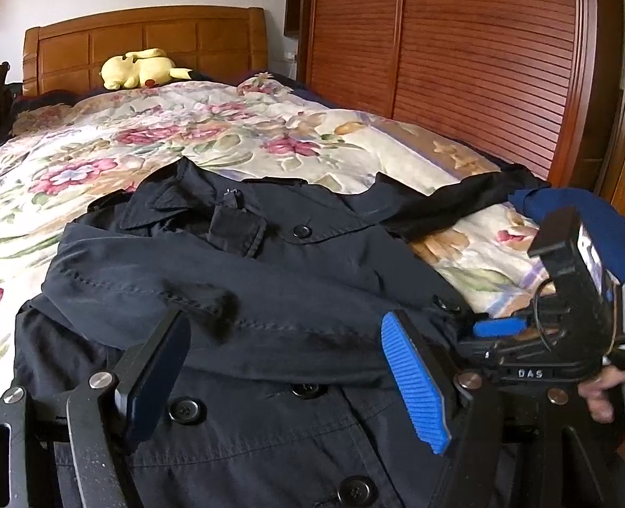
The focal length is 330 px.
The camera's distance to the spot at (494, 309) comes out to 33.6cm.
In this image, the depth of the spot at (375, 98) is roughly 121.2cm.
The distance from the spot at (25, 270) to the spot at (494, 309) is 57.6cm.
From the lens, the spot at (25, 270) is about 30.4cm away.
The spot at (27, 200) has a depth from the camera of 45.1cm.
